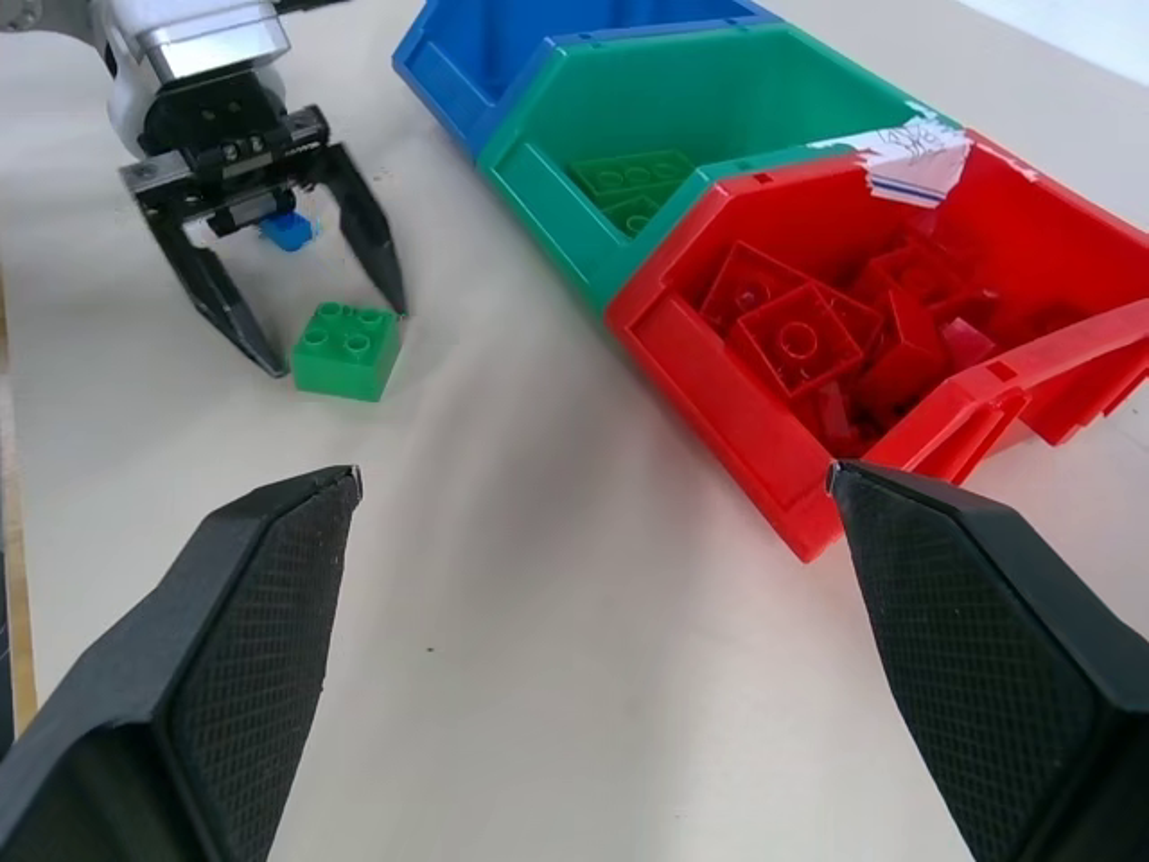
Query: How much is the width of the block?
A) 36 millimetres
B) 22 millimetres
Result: A)
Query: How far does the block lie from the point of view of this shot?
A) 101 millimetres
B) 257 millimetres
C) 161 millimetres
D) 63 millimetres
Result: B)
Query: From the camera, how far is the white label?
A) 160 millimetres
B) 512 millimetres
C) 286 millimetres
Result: C)
